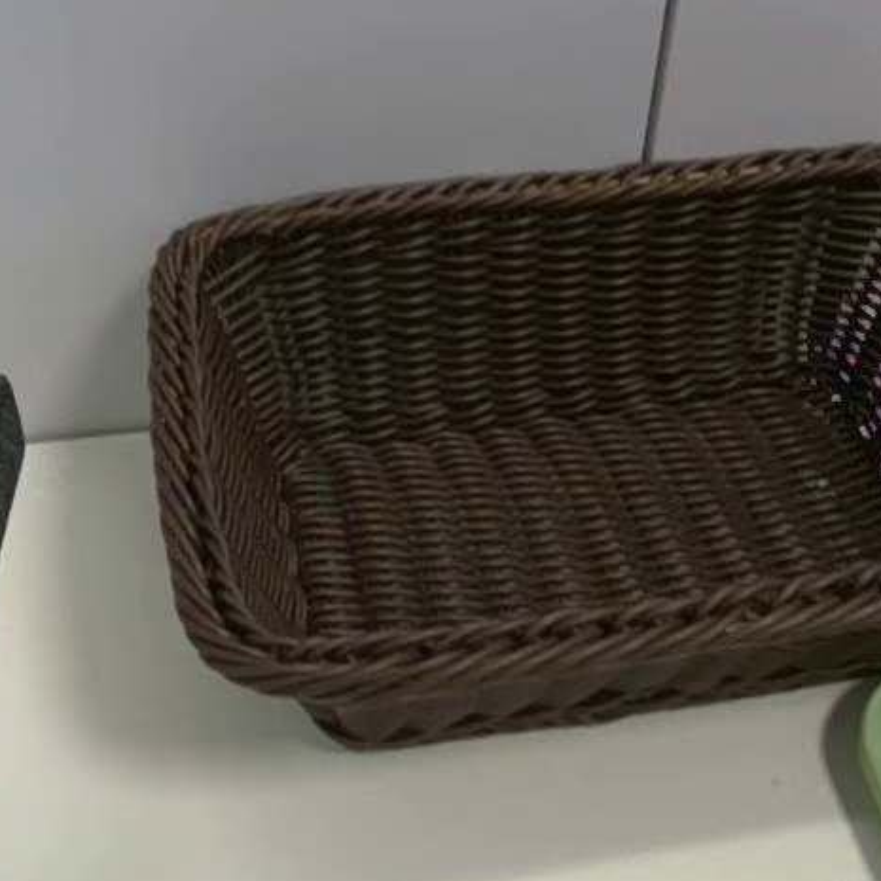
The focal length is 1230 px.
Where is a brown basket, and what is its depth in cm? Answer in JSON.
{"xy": [550, 395], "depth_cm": 48.5}
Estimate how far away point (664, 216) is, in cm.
44.5
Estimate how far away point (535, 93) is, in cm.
42.0
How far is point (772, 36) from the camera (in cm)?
41.6
